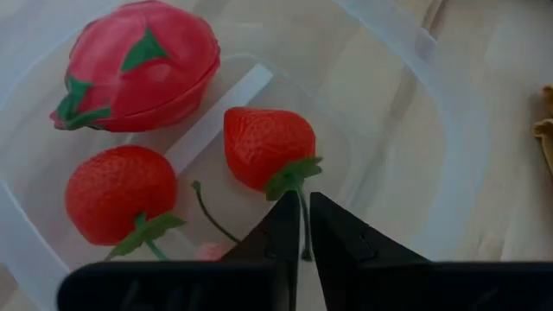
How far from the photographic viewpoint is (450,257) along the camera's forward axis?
156mm

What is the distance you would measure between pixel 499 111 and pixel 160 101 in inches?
8.60

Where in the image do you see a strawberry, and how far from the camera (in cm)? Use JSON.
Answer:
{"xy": [265, 148], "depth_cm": 11.5}

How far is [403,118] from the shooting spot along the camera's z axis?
0.582 feet

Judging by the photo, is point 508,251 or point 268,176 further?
point 508,251

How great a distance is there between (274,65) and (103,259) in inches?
5.35

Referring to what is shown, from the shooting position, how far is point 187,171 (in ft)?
0.47

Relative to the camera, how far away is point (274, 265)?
3.5cm

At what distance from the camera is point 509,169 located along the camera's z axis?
0.18 meters

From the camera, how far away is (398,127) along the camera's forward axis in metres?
0.17

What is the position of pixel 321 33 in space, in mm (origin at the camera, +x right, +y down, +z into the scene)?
(29, -83, 185)

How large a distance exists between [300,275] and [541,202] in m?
0.16

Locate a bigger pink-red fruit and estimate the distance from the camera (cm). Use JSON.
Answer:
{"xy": [142, 64], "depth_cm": 10.4}

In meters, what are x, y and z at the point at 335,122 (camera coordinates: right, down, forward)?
(0.034, -0.021, 0.168)

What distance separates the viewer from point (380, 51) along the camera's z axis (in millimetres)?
190

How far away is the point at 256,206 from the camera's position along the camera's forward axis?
145 mm

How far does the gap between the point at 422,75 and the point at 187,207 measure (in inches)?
6.80

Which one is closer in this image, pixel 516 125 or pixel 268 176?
pixel 268 176
